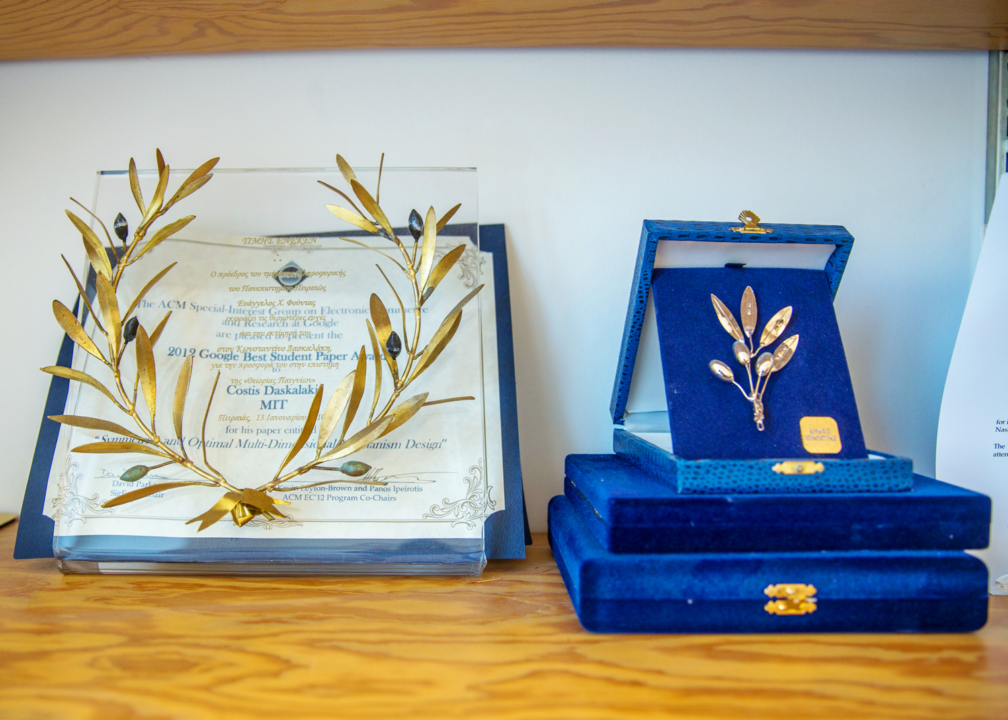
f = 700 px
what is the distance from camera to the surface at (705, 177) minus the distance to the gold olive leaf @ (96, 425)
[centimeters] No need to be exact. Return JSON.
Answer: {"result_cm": 9}
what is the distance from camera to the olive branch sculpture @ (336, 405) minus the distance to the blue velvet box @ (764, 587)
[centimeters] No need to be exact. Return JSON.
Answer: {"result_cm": 7}
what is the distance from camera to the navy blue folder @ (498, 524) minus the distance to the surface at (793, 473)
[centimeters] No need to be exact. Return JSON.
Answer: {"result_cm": 8}
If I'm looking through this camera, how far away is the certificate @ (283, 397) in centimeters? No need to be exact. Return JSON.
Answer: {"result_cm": 44}
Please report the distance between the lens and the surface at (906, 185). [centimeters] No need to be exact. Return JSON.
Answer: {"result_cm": 50}
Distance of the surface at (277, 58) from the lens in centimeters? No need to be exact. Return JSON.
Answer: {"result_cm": 51}
